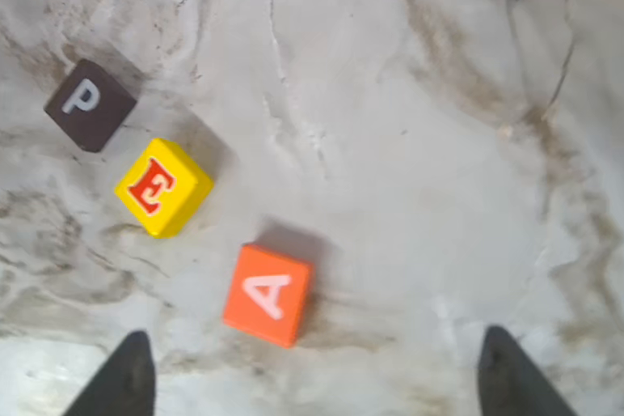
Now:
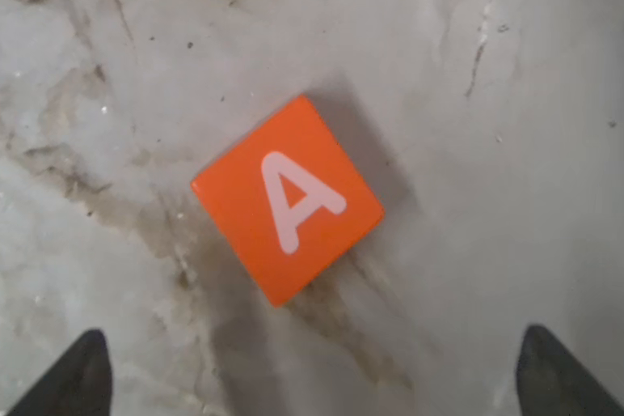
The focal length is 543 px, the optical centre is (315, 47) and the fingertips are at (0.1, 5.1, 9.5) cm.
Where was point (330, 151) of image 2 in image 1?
[267, 259]
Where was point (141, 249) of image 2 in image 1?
[232, 371]
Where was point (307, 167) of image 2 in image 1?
[262, 273]
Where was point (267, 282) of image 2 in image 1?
[279, 340]
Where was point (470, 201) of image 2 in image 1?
[363, 226]
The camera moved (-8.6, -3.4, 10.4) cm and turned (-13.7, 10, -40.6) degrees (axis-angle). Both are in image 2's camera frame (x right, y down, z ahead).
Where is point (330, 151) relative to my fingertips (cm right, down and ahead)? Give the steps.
Same point in image 1: (267, 259)
Lens distortion: small
Corrected for the turn = (267, 259) rotated by (13.7, -10, 40.6) degrees = (97, 23)
Parallax in x = 97 - 330 = -233 px
Pixels from centre = 97 - 315 = -218 px
Depth = (focal length * move right - pixels from centre * move ahead) / parallax = (543 * (-8.6) - (-218) * 10.4) / (-233) = (-4669.8 - (-2267.2)) / (-233) = -2402.6 / (-233) = 10.3 cm
Right of the camera ~ 0.3 cm
Down from the camera ~ 1.8 cm
From the fingertips = (right, down, depth) - fingertips = (0.3, 1.8, 10.3) - (0.1, 5.1, 9.5) = (0.2, -3.3, 0.8) cm
Between the fingers? no
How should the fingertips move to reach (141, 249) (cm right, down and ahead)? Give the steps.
Same point in image 1: (232, 371)
Lens distortion: small, but non-square pixels can throw off triangulation
Depth by eye ~ 12.1 cm
Right of the camera ~ -3.9 cm
Down from the camera ~ 4.2 cm
From the fingertips = (right, down, depth) - fingertips = (-3.9, 4.2, 12.1) - (0.1, 5.1, 9.5) = (-4.0, -0.9, 2.6) cm
Between the fingers? no
